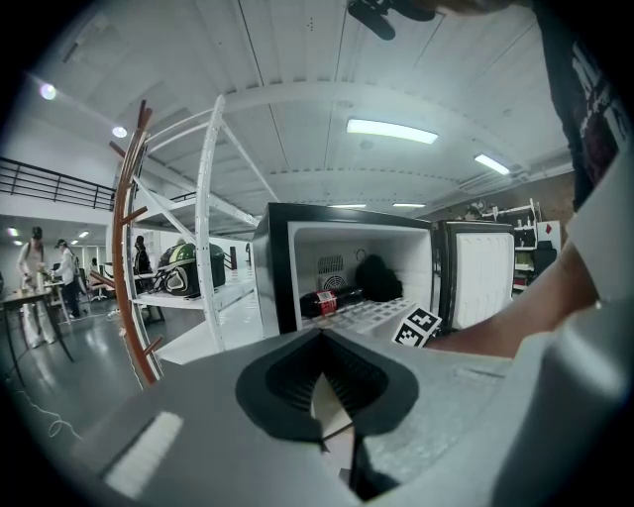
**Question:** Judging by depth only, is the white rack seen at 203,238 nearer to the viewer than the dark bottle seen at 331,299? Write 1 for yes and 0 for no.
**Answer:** 0

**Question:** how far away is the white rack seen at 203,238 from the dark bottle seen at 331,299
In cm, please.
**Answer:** 50.3 centimetres

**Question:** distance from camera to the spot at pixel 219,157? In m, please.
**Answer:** 0.773 metres

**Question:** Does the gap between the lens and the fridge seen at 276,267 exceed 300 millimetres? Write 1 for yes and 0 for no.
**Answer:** 0

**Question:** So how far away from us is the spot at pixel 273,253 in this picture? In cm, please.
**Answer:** 16.2 centimetres

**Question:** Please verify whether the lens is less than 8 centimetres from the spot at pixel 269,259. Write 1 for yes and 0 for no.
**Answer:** 0

